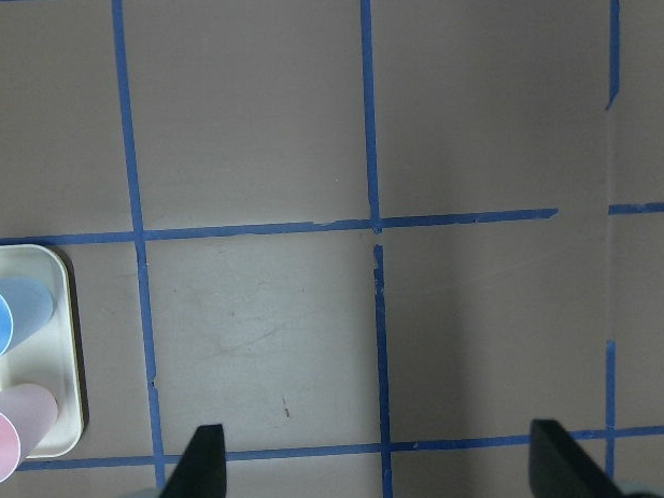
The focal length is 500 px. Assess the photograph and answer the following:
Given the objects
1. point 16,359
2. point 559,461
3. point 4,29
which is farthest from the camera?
point 16,359

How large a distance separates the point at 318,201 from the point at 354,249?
60 millimetres

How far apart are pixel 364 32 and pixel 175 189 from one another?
236mm

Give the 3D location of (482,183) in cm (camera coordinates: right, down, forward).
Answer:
(15.0, -6.5, 49.8)

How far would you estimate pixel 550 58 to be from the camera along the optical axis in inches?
18.97

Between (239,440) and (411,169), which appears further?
(239,440)

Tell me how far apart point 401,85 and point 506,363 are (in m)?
0.302

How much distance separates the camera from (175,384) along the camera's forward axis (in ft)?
1.718

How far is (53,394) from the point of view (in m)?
0.520

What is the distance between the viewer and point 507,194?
19.65 inches

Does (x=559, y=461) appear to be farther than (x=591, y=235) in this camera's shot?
No

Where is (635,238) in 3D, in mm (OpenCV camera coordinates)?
(309, -11, 506)

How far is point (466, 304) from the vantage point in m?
0.514

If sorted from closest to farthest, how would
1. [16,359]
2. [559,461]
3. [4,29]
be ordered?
[559,461], [4,29], [16,359]

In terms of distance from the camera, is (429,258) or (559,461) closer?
(559,461)

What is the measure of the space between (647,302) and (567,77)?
245mm

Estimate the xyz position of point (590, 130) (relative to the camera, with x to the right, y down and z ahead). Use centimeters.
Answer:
(25.4, -11.7, 49.1)

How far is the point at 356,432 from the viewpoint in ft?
1.742

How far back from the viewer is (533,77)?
1.589ft

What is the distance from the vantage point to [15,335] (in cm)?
43.4

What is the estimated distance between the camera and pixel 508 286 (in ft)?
1.678

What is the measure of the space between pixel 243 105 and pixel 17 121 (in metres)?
0.217

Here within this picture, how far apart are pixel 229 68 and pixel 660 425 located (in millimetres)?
581
